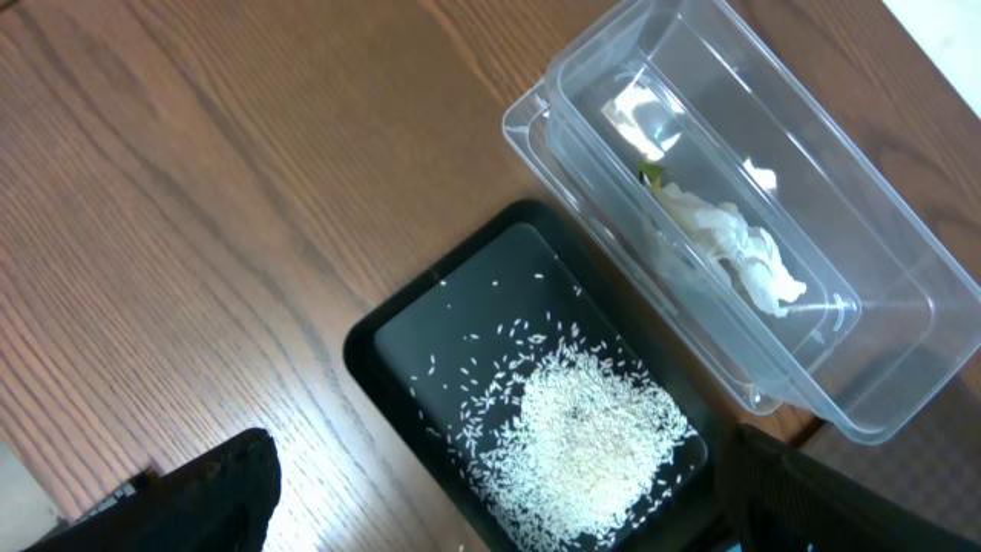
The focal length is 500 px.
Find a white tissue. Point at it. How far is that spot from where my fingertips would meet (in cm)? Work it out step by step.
Where the fingertips would meet: pixel (488, 453), depth ≈ 9.5 cm
White tissue: pixel (733, 243), depth ≈ 36.0 cm
Ahead = object depth - fingertip depth = 36.0 - 9.5 = 26.5 cm
Right of the fingertips ≈ 17.5 cm
Down from the fingertips ≈ -5.9 cm
Total distance = √(ahead² + right² + down²) = √(26.5² + 17.5² + (-5.9)²) = 32.3 cm
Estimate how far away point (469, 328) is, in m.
0.391
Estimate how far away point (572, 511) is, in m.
0.385
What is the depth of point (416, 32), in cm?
41.3
